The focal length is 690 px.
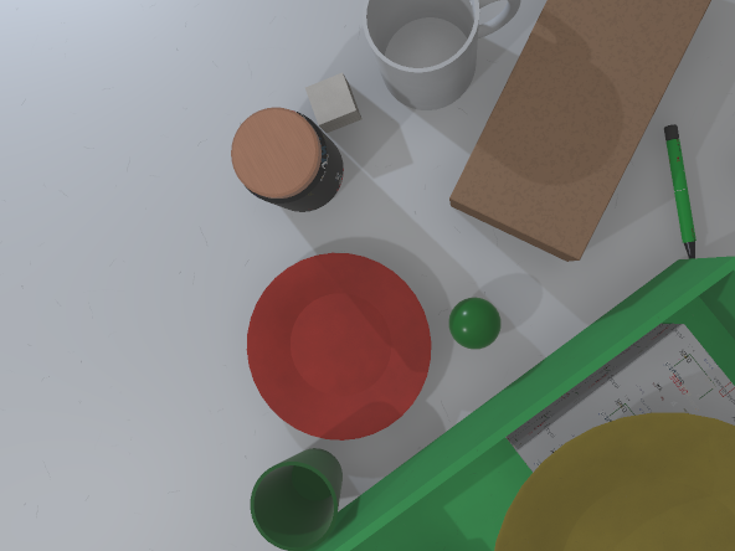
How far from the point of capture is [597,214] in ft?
1.685

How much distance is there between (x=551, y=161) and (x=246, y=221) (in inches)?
10.56

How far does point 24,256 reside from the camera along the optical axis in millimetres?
646

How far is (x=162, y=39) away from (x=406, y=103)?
0.769ft

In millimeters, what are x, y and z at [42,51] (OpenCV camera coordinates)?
(-303, -209, 643)

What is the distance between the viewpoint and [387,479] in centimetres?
58.1

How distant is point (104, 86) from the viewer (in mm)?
635

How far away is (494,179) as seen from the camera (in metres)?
0.524

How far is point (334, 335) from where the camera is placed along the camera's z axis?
0.602 m

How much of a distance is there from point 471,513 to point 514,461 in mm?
58

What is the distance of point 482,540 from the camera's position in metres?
0.587

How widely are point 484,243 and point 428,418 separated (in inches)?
6.21

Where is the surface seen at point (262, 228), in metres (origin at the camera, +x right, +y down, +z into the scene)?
(-0.093, -0.041, 0.615)

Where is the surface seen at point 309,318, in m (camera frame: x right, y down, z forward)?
(-0.050, 0.038, 0.605)

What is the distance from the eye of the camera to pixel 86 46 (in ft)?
2.092

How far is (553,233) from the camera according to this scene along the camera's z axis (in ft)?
1.699
